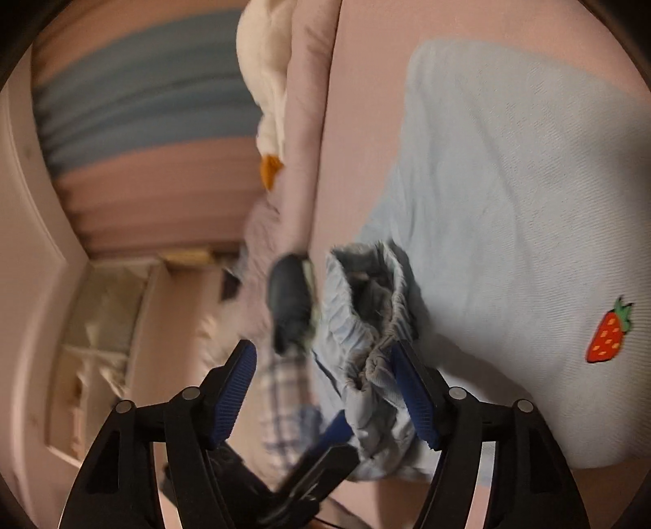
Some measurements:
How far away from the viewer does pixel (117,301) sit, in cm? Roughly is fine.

I'd estimate 121 cm.

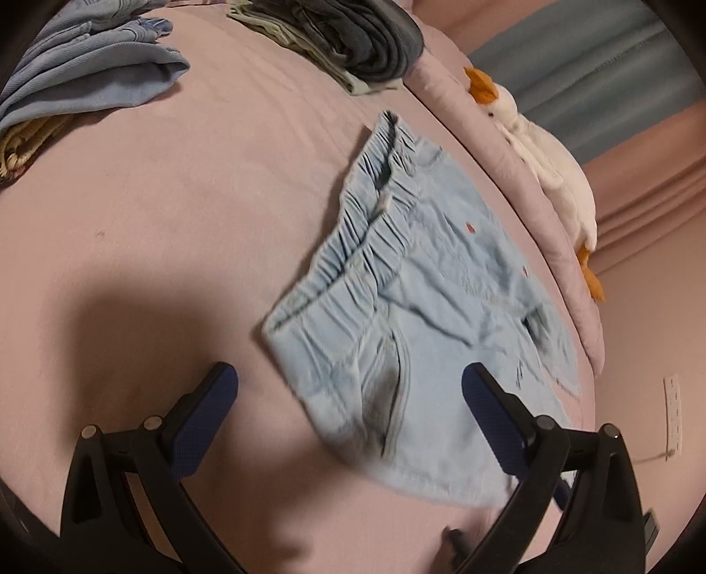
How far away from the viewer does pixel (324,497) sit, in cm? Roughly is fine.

I'd estimate 11 cm.

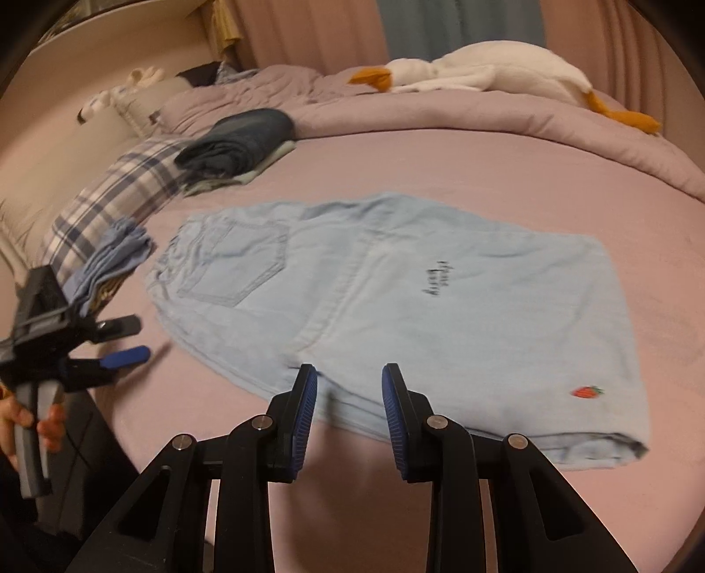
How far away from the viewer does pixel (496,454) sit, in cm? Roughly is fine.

I'd estimate 6 cm.

